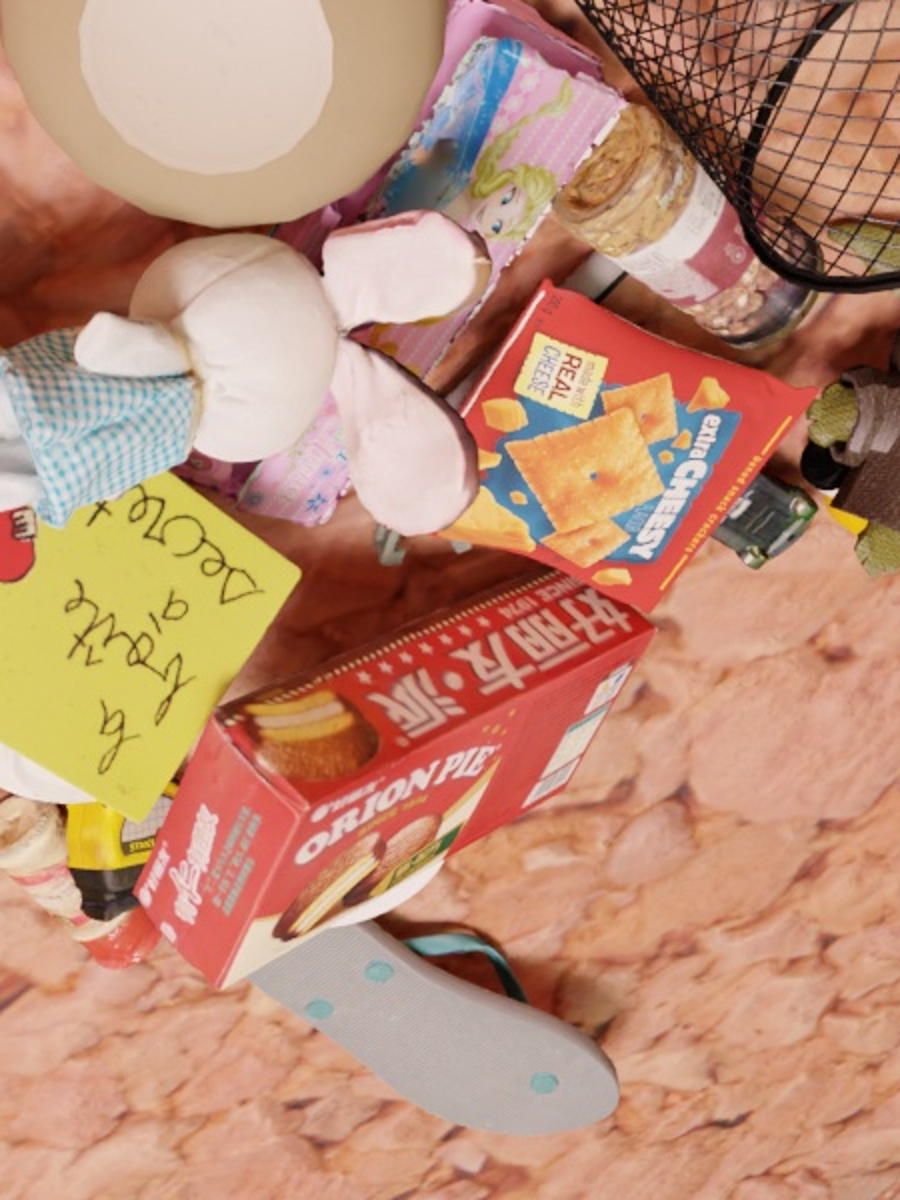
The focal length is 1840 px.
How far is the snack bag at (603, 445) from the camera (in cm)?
77.3
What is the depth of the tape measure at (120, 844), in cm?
85.9
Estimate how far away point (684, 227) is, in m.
0.70
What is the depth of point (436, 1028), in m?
0.99
